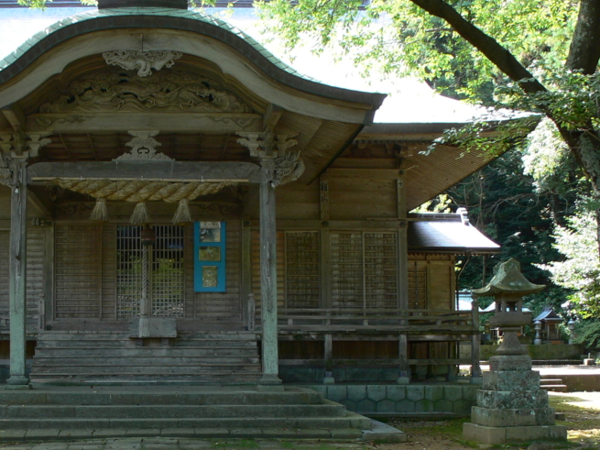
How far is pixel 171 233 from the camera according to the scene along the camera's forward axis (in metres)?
13.1

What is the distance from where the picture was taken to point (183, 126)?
10014mm

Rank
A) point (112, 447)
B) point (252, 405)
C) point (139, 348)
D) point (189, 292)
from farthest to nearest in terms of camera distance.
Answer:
point (189, 292)
point (139, 348)
point (252, 405)
point (112, 447)

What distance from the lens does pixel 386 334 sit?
12243 millimetres

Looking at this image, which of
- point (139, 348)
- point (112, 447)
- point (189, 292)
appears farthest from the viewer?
point (189, 292)

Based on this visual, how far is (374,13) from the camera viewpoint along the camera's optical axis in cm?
1254

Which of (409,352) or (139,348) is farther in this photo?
(409,352)

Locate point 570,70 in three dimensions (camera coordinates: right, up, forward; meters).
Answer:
(3.12, 1.78, 9.08)

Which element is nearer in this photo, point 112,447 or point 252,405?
point 112,447

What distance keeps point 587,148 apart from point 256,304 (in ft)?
19.9

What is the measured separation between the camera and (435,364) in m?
12.3

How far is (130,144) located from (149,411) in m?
3.79

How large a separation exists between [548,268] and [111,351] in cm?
1564

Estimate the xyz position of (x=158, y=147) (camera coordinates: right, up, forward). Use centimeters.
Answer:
(-207, 113, 997)

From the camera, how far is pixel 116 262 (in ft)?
42.1

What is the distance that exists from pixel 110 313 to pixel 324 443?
5808mm

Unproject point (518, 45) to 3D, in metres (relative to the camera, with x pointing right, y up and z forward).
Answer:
(4.03, 3.34, 14.51)

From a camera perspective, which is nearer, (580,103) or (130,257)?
(580,103)

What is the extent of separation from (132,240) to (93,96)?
380cm

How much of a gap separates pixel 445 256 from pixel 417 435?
893cm

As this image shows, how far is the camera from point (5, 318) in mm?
11444

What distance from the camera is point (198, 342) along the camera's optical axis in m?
11.4

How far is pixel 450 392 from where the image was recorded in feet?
38.4
